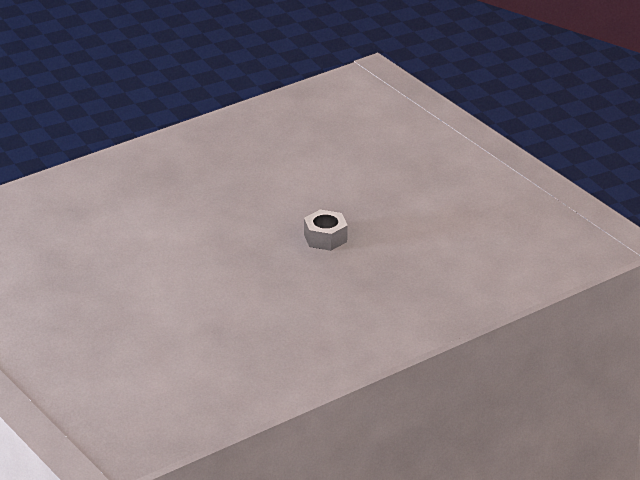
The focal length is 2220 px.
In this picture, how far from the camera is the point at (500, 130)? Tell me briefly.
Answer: It's about 365.3 centimetres away.
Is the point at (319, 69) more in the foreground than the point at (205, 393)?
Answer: No.
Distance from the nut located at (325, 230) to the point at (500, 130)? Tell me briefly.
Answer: It's about 259.2 centimetres.
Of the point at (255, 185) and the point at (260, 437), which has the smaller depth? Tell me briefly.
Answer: The nearer one is the point at (260, 437).
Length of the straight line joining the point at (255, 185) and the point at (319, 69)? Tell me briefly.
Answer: That's roughly 269.1 centimetres.
